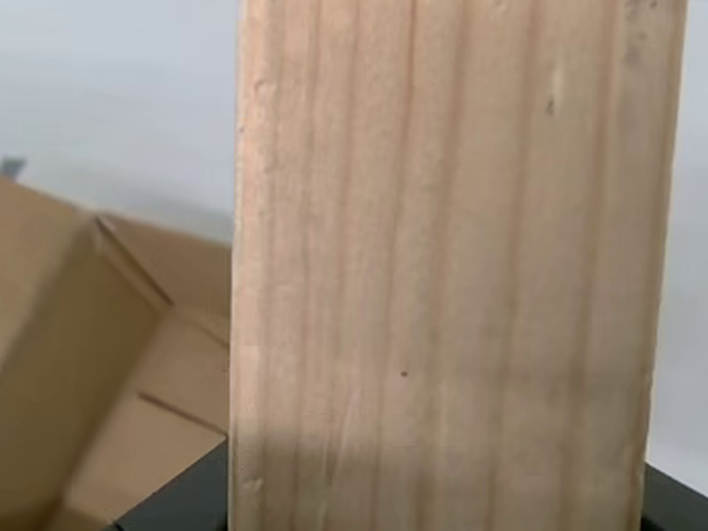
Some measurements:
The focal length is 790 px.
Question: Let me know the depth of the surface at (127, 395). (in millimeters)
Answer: About 453 millimeters.

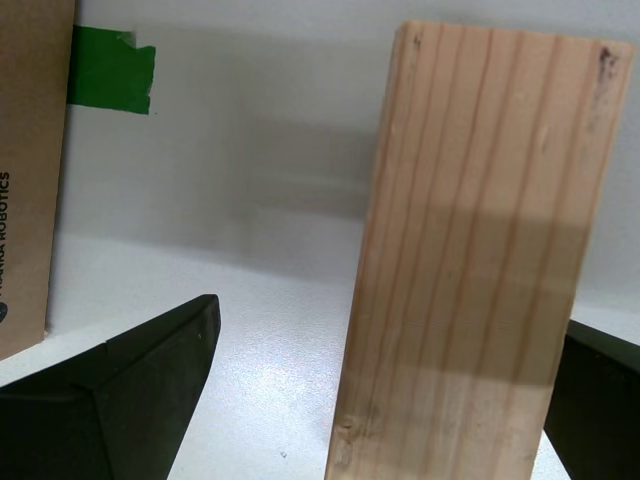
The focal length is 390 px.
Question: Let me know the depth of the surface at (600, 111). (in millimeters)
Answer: About 60 millimeters.

